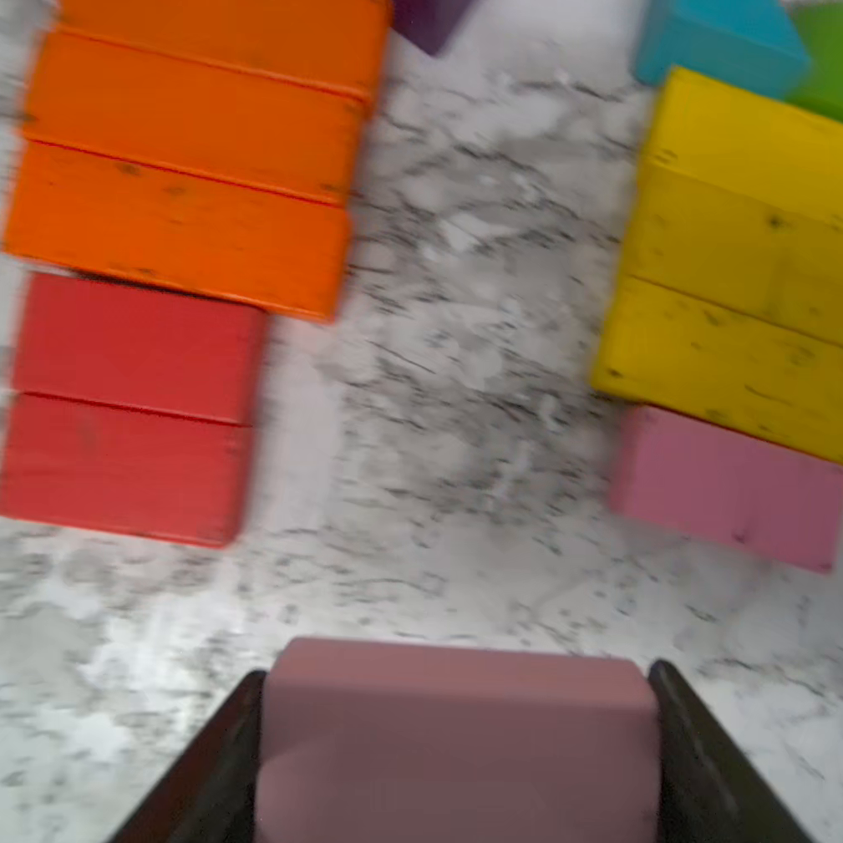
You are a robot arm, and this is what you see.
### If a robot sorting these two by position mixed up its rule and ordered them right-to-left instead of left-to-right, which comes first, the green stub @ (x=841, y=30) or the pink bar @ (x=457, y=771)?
the green stub

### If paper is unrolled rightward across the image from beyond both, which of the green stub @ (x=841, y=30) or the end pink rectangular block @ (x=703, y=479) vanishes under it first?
the end pink rectangular block

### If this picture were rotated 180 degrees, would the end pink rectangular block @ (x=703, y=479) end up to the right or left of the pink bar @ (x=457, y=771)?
left

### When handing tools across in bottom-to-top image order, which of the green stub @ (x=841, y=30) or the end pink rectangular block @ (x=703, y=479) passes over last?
the green stub

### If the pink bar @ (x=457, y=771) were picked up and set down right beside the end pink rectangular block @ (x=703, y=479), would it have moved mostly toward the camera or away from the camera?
away from the camera

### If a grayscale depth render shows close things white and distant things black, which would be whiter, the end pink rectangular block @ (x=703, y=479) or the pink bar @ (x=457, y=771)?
the pink bar

